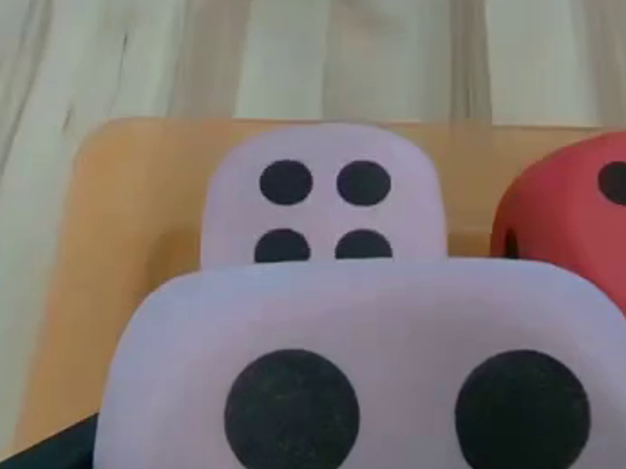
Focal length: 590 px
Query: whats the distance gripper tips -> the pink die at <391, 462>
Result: 3.6 cm.
